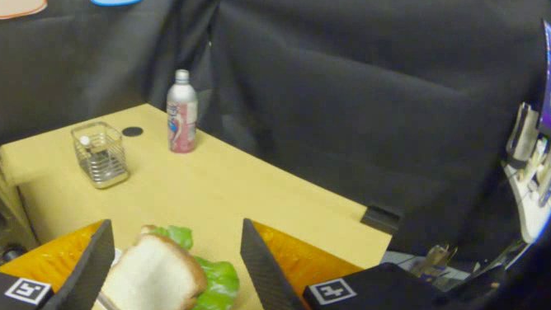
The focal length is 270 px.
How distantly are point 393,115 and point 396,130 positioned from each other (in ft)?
0.172

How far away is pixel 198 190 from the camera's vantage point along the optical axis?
465 millimetres

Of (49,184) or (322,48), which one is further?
(322,48)

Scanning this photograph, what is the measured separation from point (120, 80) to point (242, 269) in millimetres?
674

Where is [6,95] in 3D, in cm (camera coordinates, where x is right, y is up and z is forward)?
(-63.3, 14.6, 39.1)

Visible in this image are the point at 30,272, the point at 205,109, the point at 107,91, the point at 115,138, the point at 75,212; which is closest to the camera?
the point at 30,272

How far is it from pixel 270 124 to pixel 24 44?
861mm

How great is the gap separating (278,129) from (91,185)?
2.322 feet

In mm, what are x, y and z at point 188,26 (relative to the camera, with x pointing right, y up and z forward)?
(-283, 519, 816)

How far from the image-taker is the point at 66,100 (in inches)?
21.74

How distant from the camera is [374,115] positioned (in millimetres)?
791

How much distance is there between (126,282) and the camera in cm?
17.7

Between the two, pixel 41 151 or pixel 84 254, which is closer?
pixel 84 254

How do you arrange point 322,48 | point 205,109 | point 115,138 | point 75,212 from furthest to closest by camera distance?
point 205,109
point 322,48
point 115,138
point 75,212

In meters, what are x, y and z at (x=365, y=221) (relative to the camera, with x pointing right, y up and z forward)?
(0.161, -0.130, 0.436)

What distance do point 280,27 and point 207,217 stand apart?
0.726m

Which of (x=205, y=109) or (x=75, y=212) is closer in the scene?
(x=75, y=212)

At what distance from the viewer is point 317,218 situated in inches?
17.66

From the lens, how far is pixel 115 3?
535mm

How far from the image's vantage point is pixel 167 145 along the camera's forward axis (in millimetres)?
576

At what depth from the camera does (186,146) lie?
0.556 m

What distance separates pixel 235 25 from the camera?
2.886 feet

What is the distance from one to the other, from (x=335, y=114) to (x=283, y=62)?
26.2 centimetres
